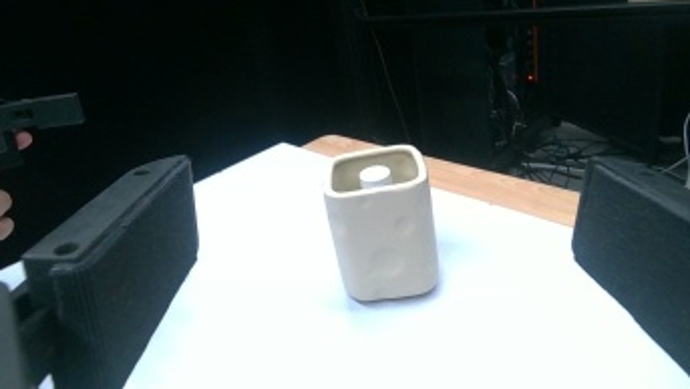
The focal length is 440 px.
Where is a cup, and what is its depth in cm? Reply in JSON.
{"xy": [379, 218], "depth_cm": 32.6}
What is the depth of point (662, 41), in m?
1.45
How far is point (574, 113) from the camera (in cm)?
201.0
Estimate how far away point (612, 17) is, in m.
0.97
